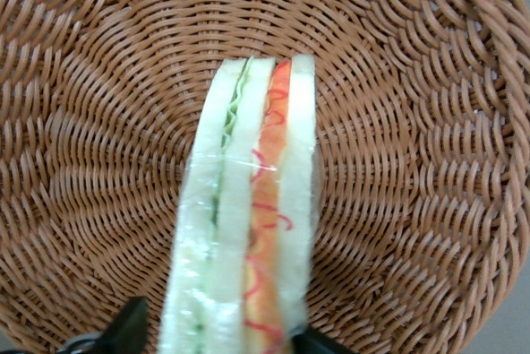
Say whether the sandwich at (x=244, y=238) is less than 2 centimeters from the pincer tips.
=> no
